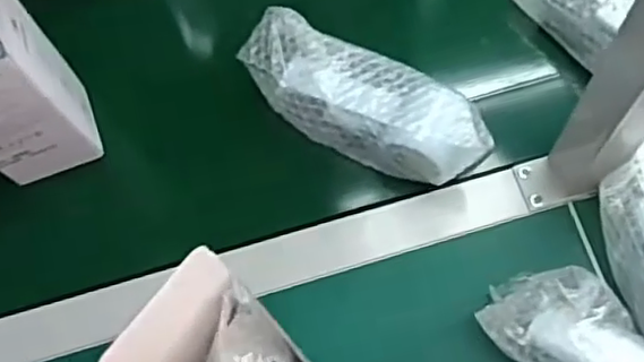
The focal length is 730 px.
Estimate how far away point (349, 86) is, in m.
0.547
